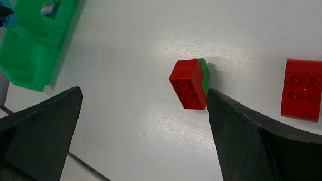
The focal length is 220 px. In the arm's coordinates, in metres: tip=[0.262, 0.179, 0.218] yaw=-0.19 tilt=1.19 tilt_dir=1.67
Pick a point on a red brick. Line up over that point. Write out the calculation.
Red brick: pixel (188, 82)
Spot straight below the gripper: (231, 104)
Gap right in the picture ≈ -0.035 m
Gap up in the picture ≈ 0.026 m
Picture right, in the arm's axes = (cos(yaw), sin(yaw)) = (cos(-0.19), sin(-0.19)) = (0.982, -0.189)
Picture up, in the arm's axes = (-sin(yaw), cos(yaw)) = (0.189, 0.982)
Move = gap right × picture right + gap up × picture up = -0.035 × (0.982, -0.189) + 0.026 × (0.189, 0.982) = (-0.029, 0.032) m
Goal = tip + move = (0.262, 0.179) + (-0.029, 0.032) = (0.233, 0.211) m
Distance to move = √((-0.029)² + 0.032²) = 0.043 m
Lined up to begin with (within 0.02 m)? 0.043 ≥ 0.02, so no
